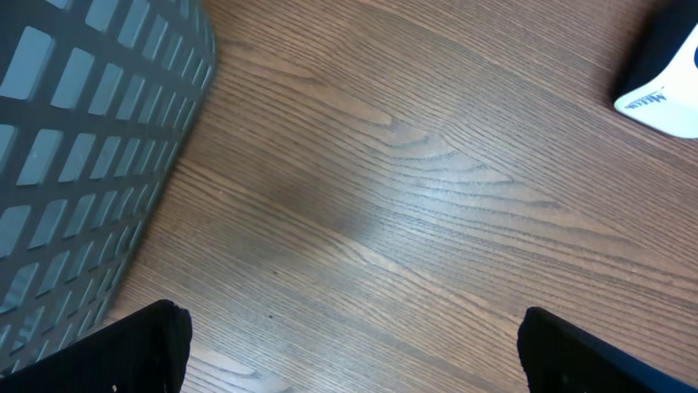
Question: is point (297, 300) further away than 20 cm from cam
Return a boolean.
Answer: true

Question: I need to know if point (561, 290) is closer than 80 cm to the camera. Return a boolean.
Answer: true

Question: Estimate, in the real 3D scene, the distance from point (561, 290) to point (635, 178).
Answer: It comes to 13.2 cm.

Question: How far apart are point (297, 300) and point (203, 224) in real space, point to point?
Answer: My estimate is 11.8 cm.

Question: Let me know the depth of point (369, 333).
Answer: The depth is 35.2 cm.

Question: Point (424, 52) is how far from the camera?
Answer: I'd estimate 33.4 cm.

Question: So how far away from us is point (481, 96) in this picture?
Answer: Close to 33.8 cm.

